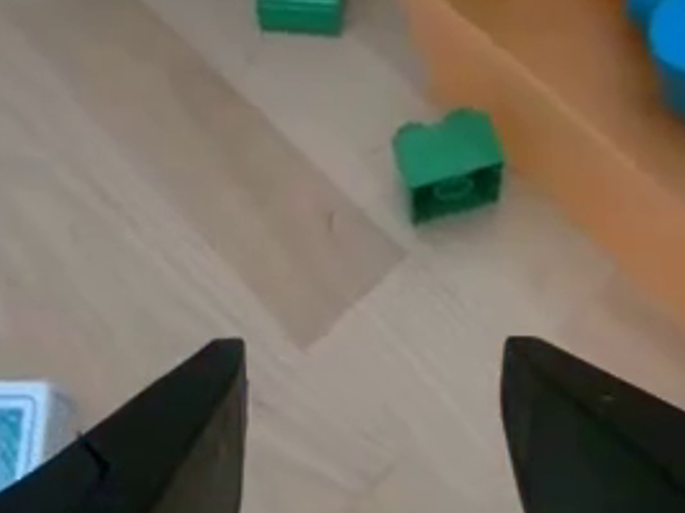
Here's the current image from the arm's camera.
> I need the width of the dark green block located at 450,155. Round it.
Around 3 centimetres
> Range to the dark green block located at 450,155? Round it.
Around 25 centimetres
